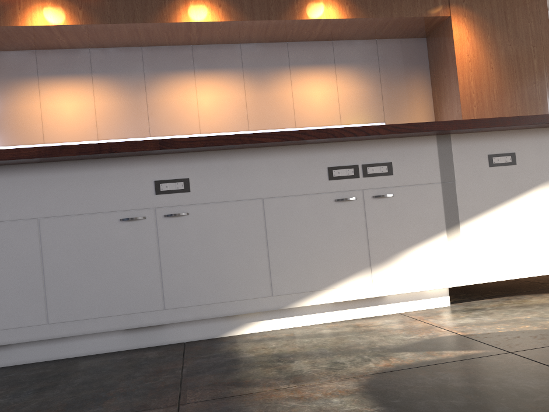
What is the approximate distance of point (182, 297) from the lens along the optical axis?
2458mm

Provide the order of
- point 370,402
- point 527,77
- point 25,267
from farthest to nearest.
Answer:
point 527,77 → point 25,267 → point 370,402

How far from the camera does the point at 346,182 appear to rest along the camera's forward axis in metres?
2.62

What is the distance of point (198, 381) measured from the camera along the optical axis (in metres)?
1.77

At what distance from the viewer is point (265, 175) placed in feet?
8.39

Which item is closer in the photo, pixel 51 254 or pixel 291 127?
pixel 51 254

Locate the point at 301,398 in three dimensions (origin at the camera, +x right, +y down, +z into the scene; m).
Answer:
(0.08, 0.55, 1.47)

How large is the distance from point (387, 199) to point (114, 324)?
147 centimetres

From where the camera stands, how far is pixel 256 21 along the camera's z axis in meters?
4.82

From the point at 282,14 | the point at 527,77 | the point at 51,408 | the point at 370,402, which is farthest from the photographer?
the point at 527,77

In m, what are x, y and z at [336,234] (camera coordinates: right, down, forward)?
(0.32, 0.15, 2.59)

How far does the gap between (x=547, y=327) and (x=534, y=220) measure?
914 mm

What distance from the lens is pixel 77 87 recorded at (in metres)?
5.04

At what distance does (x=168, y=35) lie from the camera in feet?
16.3

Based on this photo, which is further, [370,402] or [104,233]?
[104,233]

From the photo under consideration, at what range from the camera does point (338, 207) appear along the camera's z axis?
260 cm

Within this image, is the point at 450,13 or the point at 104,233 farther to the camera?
the point at 450,13

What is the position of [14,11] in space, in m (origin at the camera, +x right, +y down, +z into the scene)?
(-2.19, -1.63, 4.48)

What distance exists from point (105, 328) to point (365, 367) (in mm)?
1281

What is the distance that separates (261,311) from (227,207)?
533 mm

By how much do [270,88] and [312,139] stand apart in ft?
9.78

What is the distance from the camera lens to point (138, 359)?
2221 mm

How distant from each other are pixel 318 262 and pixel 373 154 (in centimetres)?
62
